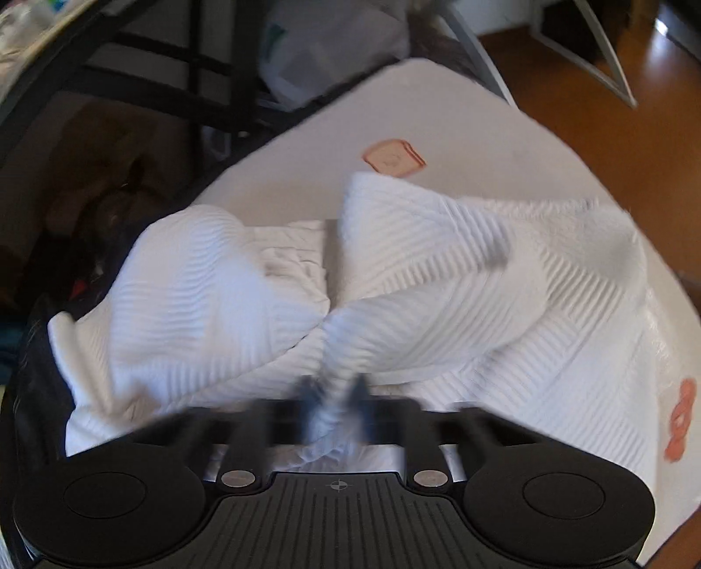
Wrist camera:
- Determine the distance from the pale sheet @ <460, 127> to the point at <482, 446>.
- 21.7 centimetres
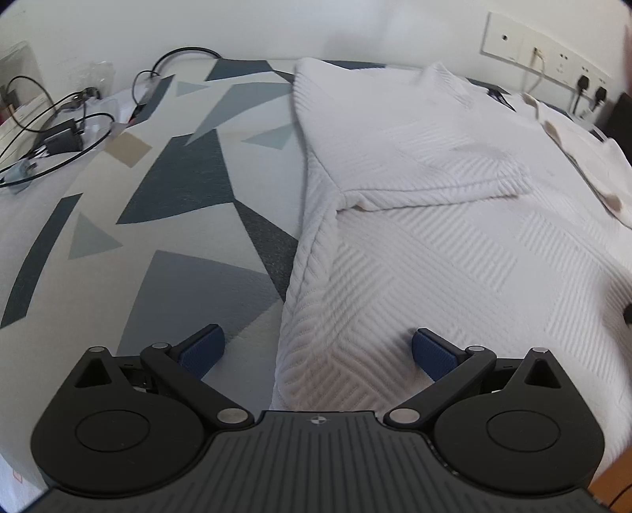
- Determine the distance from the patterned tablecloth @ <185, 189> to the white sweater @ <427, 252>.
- 19.4 centimetres
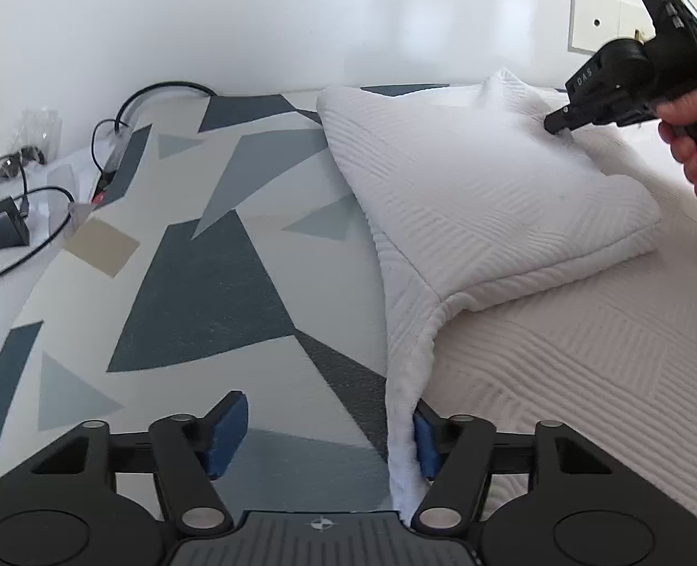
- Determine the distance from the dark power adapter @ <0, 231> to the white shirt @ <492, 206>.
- 42.7 centimetres
